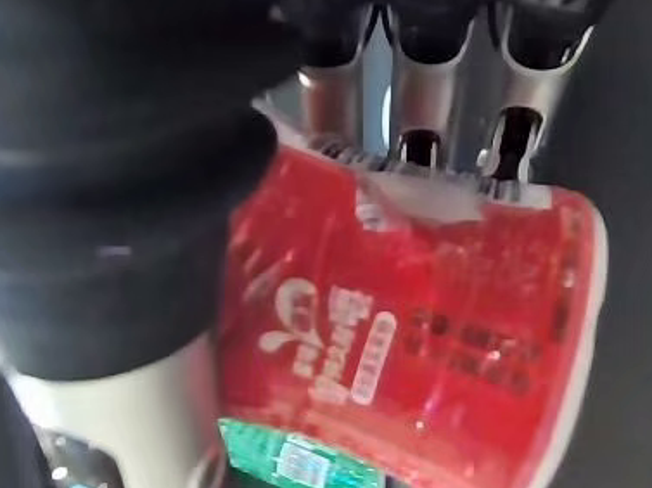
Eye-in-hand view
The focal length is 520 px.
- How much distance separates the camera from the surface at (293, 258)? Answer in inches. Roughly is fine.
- About 4 in.
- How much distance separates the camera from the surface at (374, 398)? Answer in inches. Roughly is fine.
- About 4 in.
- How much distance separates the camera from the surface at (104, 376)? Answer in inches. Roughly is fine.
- About 3 in.
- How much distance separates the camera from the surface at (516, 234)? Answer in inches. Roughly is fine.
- About 4 in.
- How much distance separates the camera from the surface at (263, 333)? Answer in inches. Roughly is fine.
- About 4 in.
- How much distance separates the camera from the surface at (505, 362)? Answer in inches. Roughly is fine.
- About 4 in.
